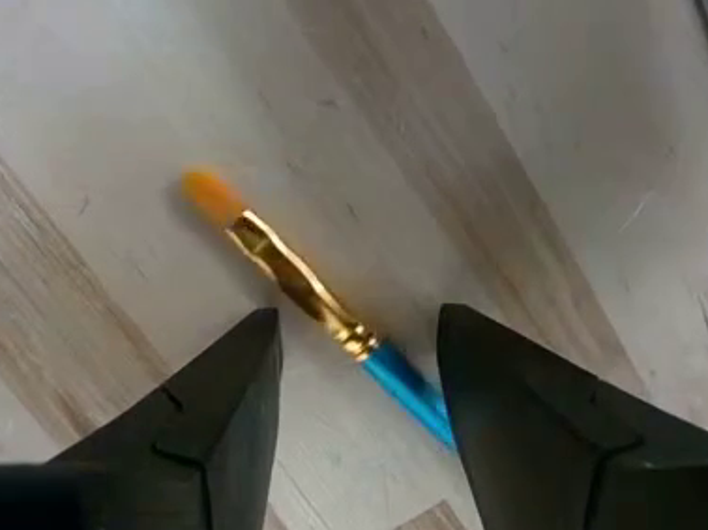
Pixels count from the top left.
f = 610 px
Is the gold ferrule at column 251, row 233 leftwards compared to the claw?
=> yes
